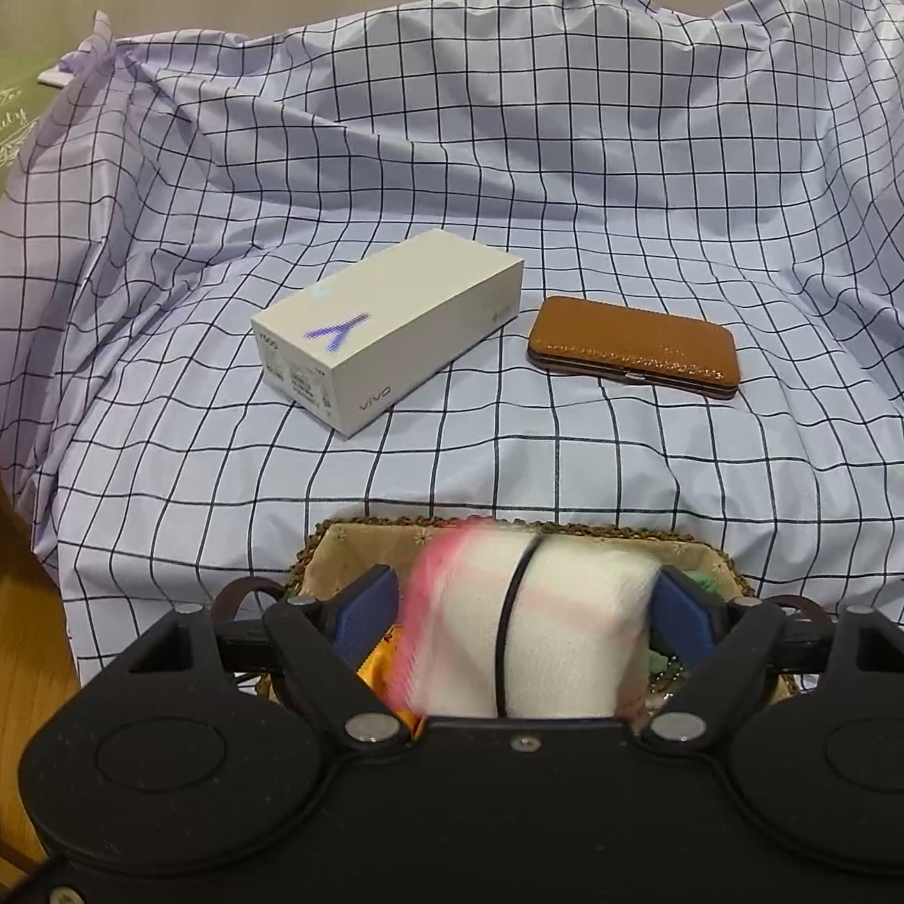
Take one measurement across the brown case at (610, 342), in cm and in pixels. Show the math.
True size ≈ 15.3 cm
Endpoints: (531, 329), (738, 363)
Size in the image = √((738 − 531)² + (363 − 329)²) = 210 px
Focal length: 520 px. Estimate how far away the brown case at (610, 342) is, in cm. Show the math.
Depth = focal length × true size / size in the image = 520 × 15.3 / 210 = 37.9 cm
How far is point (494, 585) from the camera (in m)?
0.130
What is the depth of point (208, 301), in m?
0.383
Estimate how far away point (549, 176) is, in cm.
50.4
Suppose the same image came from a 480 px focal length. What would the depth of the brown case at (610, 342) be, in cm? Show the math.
Depth = focal length × true size / size in the image = 480 × 15.3 / 210 = 35.0 cm
